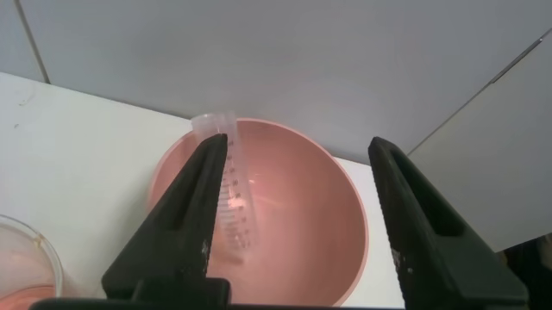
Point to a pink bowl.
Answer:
(328, 214)

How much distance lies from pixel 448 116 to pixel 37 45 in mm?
394

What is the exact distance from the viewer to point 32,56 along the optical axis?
0.248 m

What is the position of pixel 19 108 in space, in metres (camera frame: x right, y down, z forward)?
(-0.225, -0.044, 0.245)

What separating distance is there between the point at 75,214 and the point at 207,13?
18.4 cm

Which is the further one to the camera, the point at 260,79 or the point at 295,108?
the point at 295,108

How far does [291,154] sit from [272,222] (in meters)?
0.061

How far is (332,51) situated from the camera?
0.776 feet

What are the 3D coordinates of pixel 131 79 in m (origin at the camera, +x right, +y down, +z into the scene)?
(-0.135, -0.075, 0.265)

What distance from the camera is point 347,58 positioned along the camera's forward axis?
9.49 inches

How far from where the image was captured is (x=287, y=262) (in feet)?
0.755

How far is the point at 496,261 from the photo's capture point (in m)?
0.068

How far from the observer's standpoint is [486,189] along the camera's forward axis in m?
0.388

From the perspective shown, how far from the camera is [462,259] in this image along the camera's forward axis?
0.223 ft

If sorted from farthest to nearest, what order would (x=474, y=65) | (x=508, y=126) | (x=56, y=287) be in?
(x=508, y=126) > (x=474, y=65) > (x=56, y=287)

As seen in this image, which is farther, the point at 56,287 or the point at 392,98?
the point at 392,98

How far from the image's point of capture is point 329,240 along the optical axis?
0.223 m

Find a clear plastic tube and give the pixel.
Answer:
(229,186)

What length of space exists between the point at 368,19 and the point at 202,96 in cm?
16.4
